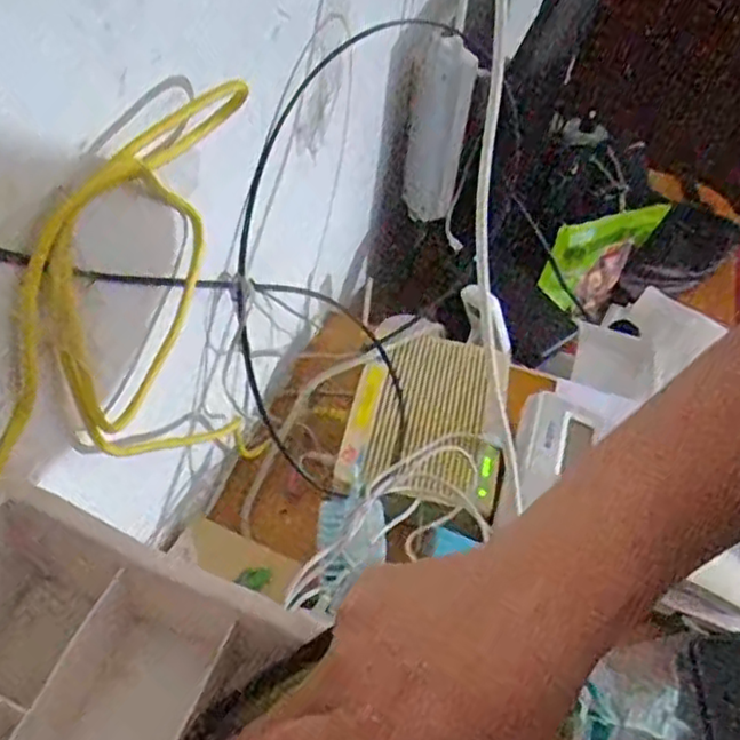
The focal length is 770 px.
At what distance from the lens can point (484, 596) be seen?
26.4 cm

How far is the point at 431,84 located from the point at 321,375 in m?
0.308

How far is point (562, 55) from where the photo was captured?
1164mm

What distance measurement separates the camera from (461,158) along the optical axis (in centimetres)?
80.1

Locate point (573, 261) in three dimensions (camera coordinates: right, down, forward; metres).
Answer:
(0.283, -0.151, 1.069)

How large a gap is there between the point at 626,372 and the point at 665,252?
1.319 ft

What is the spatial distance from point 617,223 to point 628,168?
43.2 cm

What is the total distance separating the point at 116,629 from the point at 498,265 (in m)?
0.605

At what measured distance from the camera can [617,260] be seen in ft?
3.578

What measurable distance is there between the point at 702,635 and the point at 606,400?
25.4cm

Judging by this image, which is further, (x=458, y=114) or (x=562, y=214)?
(x=562, y=214)

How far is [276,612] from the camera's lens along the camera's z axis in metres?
0.309

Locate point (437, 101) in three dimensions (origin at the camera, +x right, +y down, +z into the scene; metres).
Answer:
(0.067, -0.268, 0.765)

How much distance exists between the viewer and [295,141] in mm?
553

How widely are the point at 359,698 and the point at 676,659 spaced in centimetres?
39.3

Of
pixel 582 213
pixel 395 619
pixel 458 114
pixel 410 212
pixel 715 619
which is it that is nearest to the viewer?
pixel 395 619

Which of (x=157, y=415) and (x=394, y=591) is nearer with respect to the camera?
(x=394, y=591)

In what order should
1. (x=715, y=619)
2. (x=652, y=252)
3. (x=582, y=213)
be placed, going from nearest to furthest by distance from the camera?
1. (x=715, y=619)
2. (x=652, y=252)
3. (x=582, y=213)

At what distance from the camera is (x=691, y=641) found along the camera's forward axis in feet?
1.850

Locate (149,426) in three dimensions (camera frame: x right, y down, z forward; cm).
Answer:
(-14.2, 3.6, 49.6)

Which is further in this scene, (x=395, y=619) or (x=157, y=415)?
(x=157, y=415)

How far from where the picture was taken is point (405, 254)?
883 millimetres

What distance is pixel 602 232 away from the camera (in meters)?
1.040
